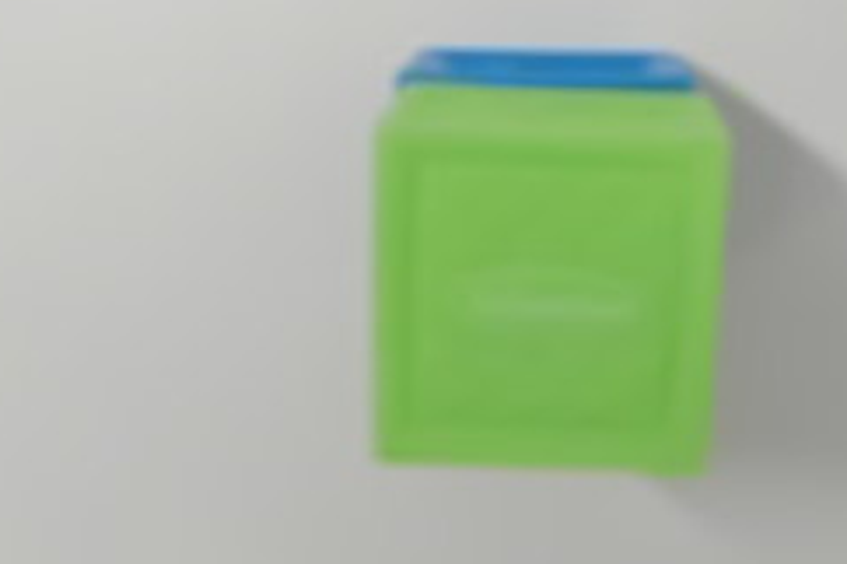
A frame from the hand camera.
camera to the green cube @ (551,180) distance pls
26.6 cm.
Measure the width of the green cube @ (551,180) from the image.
5.2 cm.
